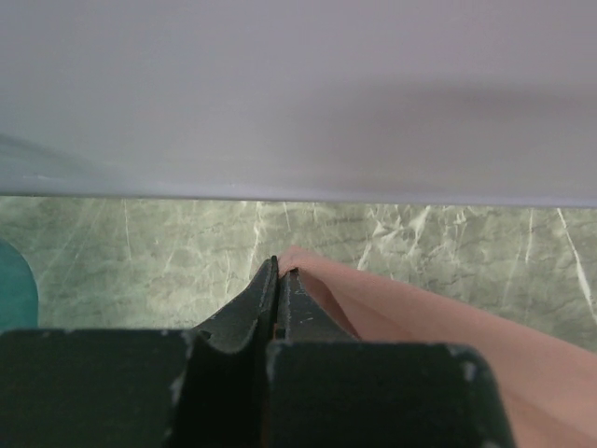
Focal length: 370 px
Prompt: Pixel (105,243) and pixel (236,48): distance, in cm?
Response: 15.3 centimetres

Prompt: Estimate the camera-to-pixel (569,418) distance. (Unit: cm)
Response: 20.5 centimetres

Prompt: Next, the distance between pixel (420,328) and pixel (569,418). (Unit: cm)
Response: 9.6 centimetres

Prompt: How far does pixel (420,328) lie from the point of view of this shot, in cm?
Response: 21.3 centimetres

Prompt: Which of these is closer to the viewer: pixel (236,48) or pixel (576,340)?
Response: pixel (236,48)

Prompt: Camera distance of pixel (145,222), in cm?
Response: 22.5 centimetres

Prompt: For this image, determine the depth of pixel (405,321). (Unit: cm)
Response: 21.4 centimetres

